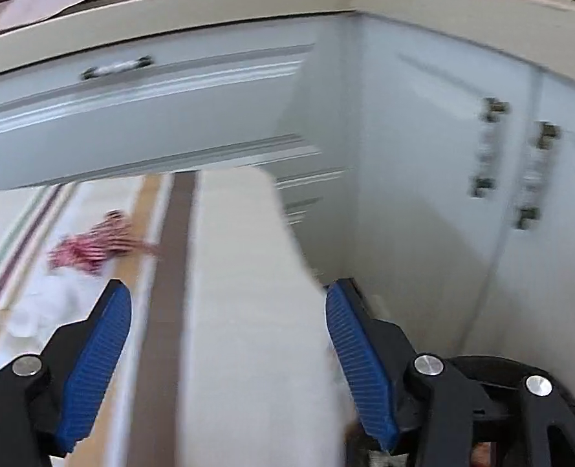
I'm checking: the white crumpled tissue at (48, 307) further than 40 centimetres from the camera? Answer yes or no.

No.

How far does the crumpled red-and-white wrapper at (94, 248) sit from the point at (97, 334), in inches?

Best guess: 8.0 inches.

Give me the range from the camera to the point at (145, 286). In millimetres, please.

Approximately 270 millimetres.

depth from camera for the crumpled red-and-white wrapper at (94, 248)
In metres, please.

Around 0.269 metres.

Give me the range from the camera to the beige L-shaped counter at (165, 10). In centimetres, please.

I'd estimate 51.2 centimetres.

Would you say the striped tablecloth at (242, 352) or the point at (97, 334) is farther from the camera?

the striped tablecloth at (242, 352)

